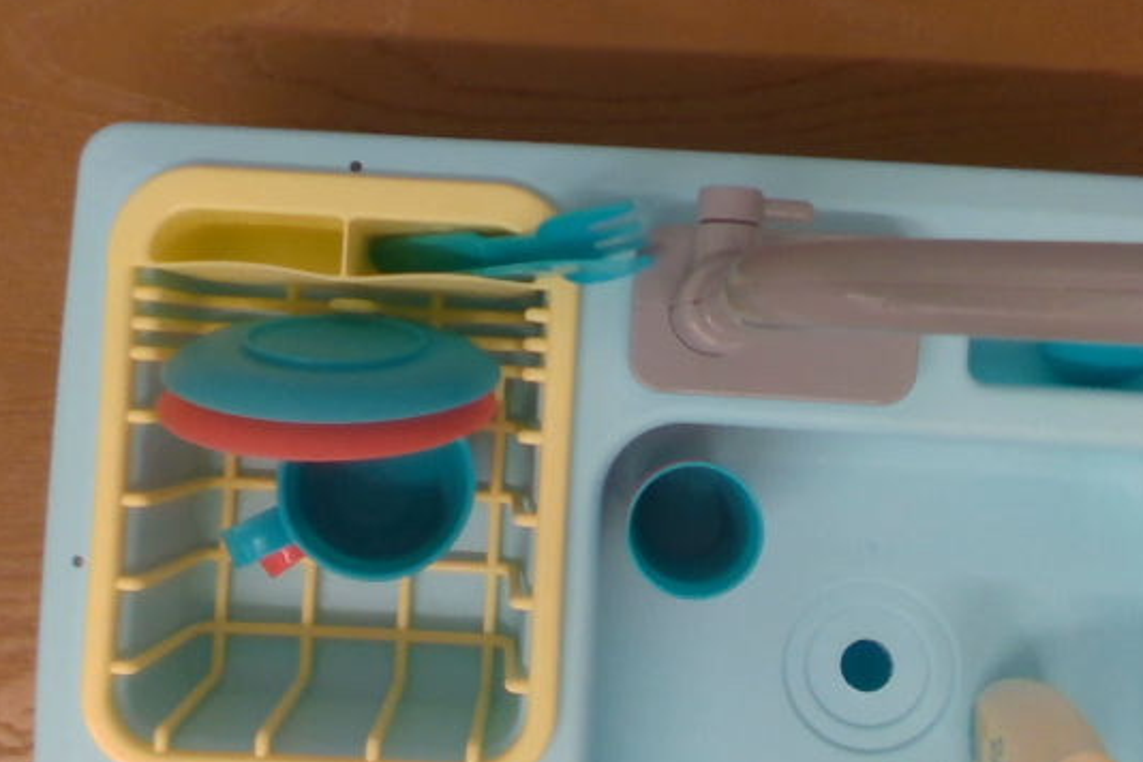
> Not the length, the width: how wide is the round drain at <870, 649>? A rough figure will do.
6 cm
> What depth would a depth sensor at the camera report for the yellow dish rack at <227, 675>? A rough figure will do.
45 cm
